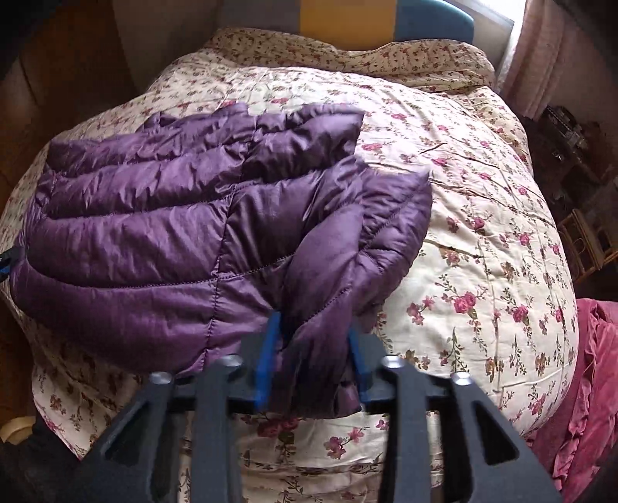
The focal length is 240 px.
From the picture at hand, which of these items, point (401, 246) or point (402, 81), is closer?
point (401, 246)

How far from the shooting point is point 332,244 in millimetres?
117

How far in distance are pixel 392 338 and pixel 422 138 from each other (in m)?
0.307

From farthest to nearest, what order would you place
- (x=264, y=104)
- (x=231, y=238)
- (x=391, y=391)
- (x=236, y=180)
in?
1. (x=264, y=104)
2. (x=236, y=180)
3. (x=231, y=238)
4. (x=391, y=391)

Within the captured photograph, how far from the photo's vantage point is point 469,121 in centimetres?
36.3

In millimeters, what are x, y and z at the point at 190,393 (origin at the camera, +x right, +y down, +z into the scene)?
(-39, 44, 63)

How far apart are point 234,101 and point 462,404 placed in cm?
48.0

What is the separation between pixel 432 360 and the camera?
0.169 m

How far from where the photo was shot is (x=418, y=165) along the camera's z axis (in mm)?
275

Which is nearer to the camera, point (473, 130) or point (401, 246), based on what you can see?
point (401, 246)

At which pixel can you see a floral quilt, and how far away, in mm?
(483, 216), 246 mm

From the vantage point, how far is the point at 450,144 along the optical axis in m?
0.310

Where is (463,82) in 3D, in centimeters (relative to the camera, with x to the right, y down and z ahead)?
(62.9, -71.5, 60.7)

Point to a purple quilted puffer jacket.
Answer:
(162,216)

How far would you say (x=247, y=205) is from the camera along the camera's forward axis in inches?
5.84

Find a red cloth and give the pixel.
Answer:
[587, 386]

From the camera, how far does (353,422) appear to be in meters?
0.147

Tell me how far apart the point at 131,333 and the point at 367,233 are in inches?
6.05

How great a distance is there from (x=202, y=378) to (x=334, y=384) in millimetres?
55

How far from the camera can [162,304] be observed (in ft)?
0.395
